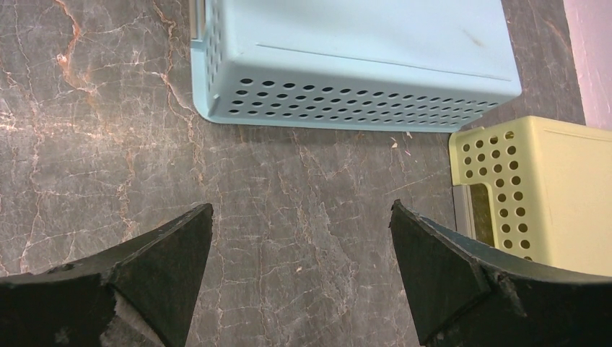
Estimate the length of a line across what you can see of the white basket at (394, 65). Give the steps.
Physical size ≈ 28.5 cm
Edges: (192, 66), (515, 66)
Size in pixels = 515 - 192 = 323 px
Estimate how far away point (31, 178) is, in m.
0.200
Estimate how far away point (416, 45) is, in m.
0.240
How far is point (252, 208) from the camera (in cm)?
25.2
